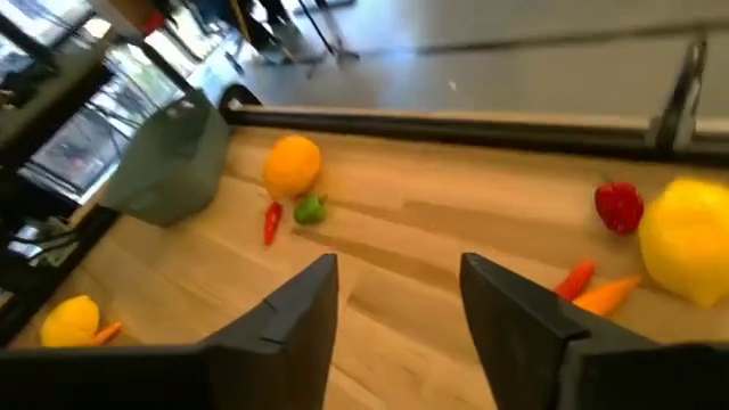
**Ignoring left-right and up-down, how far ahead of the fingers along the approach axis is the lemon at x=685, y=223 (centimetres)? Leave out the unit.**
8.9

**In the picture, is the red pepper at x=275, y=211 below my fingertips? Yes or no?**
No.

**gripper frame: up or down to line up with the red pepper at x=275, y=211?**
down

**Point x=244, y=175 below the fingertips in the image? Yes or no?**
No.

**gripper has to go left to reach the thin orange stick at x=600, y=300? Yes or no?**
No.

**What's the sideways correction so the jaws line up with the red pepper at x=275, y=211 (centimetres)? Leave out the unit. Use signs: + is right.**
-12.2

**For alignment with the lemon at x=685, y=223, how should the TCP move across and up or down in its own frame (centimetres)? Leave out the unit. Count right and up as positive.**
16.1, -2.3

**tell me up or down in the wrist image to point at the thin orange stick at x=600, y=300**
down

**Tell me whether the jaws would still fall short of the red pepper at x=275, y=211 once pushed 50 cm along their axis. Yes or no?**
No.

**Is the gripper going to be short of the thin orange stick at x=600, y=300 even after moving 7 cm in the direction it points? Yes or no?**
Yes.

